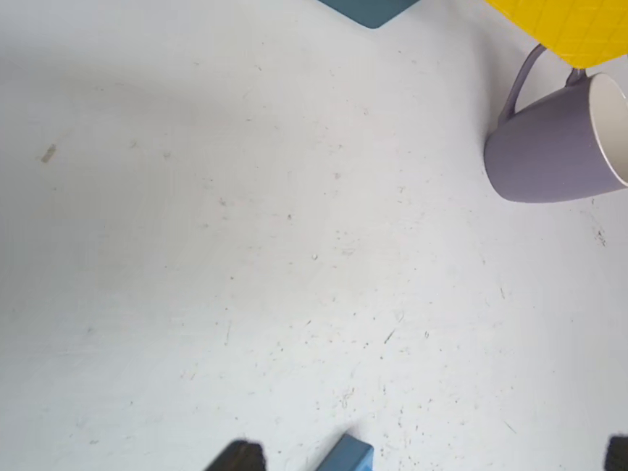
1. i need the depth for point (438, 470)
307 mm
2. Give me the range from the camera to point (417, 433).
302 mm
3. Can you tell if point (506, 288) is closer to the camera than point (82, 419)? Return a boolean.
false
4. How far away from the viewer does point (409, 18) sit?
357 mm
5. How much more remote from the camera is point (459, 190) than point (243, 40)?
79 mm
6. In the actual world, point (417, 433) is how far from point (506, 288)?
133 mm
